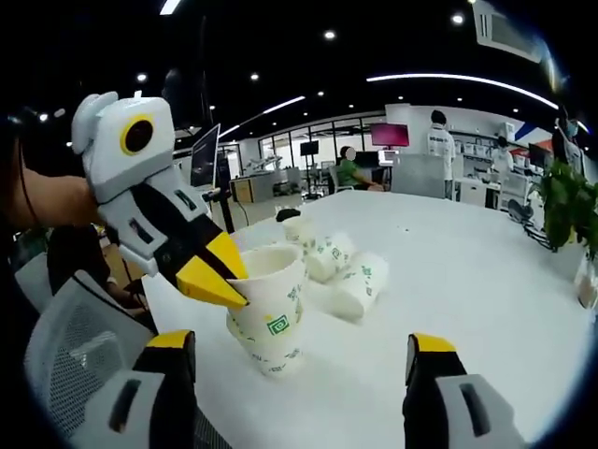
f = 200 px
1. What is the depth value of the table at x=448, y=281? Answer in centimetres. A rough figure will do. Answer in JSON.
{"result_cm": 28}
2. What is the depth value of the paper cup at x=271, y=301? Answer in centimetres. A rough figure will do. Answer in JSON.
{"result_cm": 13}
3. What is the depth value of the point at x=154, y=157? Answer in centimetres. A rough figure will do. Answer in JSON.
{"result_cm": 11}
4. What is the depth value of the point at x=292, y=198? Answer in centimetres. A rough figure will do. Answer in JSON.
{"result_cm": 485}
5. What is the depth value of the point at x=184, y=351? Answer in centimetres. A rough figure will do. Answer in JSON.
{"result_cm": 7}
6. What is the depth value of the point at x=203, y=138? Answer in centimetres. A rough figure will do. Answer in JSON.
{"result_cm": 68}
